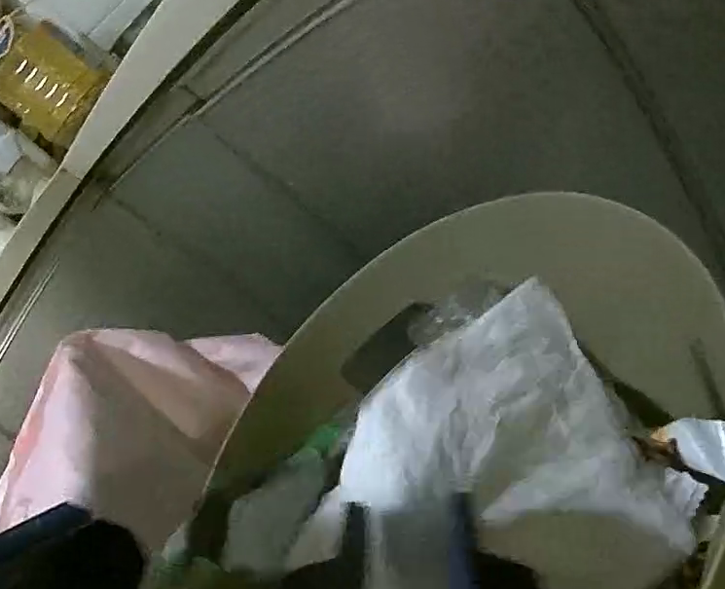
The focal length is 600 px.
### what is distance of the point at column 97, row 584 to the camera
around 10.7 cm

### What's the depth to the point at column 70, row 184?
around 80.1 cm

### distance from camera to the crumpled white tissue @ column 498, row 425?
around 14.4 cm

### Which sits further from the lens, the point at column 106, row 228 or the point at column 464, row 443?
the point at column 106, row 228

